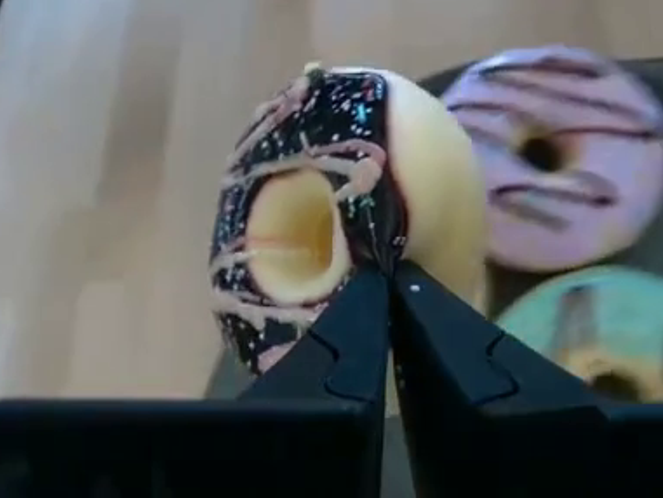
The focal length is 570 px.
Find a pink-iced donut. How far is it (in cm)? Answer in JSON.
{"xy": [562, 119], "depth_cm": 19.4}
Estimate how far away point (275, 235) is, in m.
0.12
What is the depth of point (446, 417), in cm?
6.8
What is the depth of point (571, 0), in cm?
25.7
